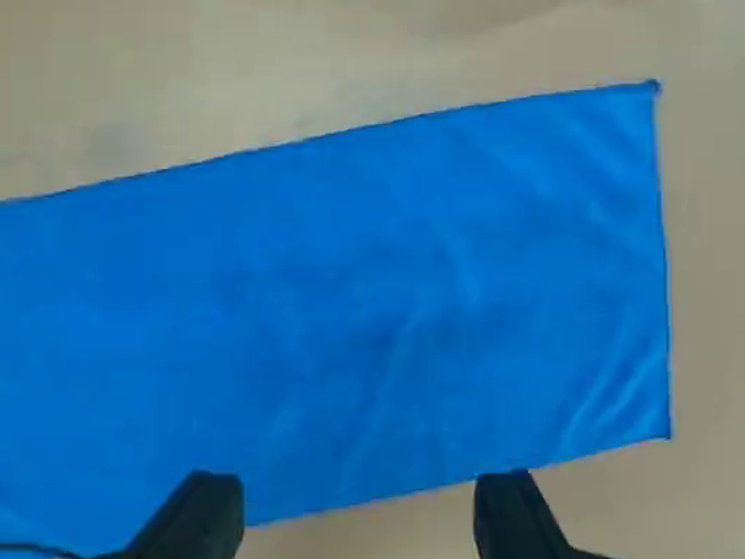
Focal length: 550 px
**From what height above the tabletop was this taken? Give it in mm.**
Around 477mm

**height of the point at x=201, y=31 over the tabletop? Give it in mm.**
Around 0mm

